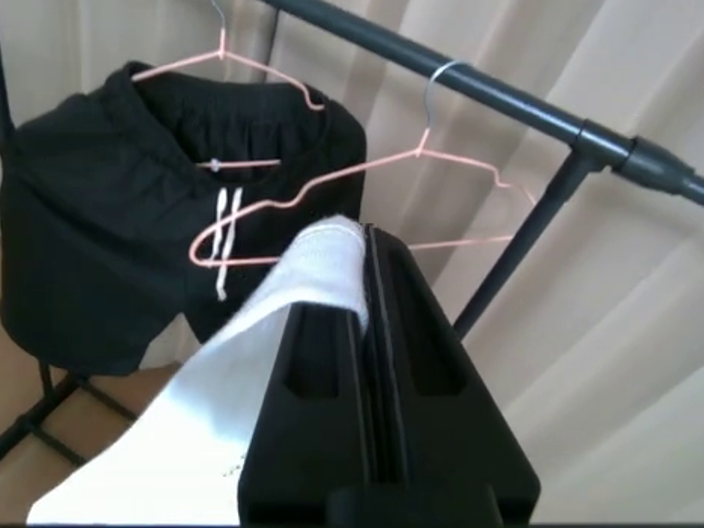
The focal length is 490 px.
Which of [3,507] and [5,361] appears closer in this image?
[3,507]

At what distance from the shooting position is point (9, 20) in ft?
2.932

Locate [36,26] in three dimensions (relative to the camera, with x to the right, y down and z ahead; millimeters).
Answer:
(-605, -457, 896)

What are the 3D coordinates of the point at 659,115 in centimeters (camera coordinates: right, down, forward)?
(39.1, -18.9, 64.6)

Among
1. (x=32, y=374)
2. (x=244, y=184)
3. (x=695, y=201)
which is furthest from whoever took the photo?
(x=32, y=374)

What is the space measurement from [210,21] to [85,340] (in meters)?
0.530

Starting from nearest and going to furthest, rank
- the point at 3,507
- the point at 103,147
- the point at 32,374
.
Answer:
the point at 103,147 < the point at 3,507 < the point at 32,374

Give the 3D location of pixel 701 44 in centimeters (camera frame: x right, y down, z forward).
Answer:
(40.6, -25.5, 59.2)

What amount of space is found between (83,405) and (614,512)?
1.303 metres

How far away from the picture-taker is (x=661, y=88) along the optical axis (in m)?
0.632

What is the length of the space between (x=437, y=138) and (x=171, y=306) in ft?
1.574

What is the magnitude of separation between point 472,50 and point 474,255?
11.91 inches

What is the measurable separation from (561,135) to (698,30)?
0.322m

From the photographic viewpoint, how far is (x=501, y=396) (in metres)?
0.944

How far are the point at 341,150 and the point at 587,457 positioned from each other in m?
0.744

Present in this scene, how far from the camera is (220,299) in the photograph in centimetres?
73.1

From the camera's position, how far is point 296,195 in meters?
0.660

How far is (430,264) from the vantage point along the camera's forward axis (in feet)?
2.791

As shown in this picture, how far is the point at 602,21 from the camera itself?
566 mm

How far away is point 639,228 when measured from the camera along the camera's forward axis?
27.05 inches

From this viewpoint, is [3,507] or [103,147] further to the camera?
[3,507]

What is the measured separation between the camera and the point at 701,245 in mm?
664

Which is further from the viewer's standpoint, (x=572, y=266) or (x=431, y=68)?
(x=572, y=266)
